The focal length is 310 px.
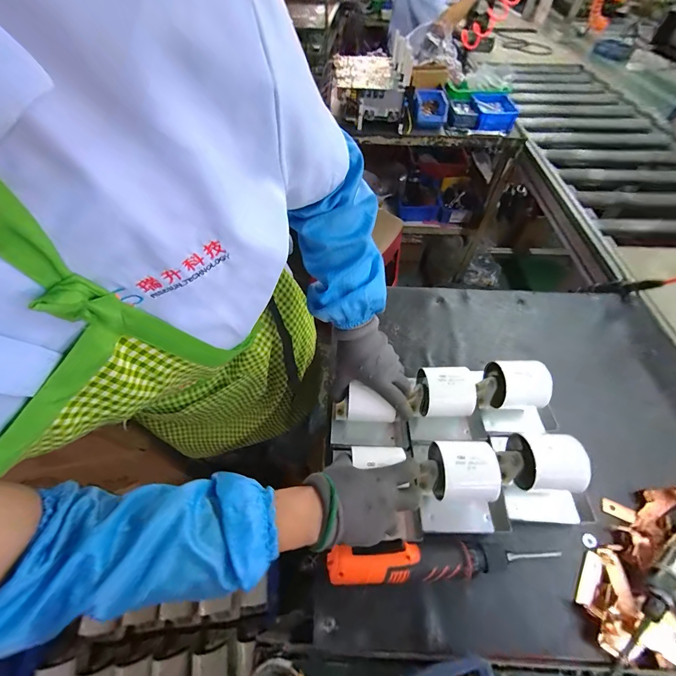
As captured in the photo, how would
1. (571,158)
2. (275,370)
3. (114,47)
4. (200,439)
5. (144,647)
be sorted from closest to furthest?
(114,47) → (275,370) → (200,439) → (144,647) → (571,158)

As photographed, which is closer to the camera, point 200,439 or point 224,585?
point 224,585

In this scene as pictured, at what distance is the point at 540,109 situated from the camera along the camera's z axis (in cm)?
152.1

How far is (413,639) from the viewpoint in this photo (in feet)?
1.239

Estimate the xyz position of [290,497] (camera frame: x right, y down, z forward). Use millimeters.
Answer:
(-49, 164, 321)

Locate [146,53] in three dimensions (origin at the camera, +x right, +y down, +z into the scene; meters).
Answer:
(-0.075, -0.111, 0.122)

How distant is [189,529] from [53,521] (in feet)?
0.321

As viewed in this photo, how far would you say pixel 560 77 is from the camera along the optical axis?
1.725 metres

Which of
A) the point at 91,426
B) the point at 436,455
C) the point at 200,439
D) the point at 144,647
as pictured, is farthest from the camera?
the point at 144,647

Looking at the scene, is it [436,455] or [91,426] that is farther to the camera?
[436,455]

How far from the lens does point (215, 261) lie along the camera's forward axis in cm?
20.1

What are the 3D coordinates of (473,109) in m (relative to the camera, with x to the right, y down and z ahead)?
(0.555, -0.937, 1.282)

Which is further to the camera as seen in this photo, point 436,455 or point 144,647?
point 144,647

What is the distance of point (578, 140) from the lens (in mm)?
1287

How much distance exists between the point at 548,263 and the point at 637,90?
2.880 feet

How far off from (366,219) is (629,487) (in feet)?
1.871

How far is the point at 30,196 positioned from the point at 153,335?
0.106 metres

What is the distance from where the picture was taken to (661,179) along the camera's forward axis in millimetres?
1126

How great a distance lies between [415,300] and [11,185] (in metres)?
0.667

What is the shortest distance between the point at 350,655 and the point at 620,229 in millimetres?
1212

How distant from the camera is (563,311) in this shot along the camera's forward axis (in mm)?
680

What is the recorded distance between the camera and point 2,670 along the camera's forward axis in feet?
2.402

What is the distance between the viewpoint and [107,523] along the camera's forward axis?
25.1 centimetres
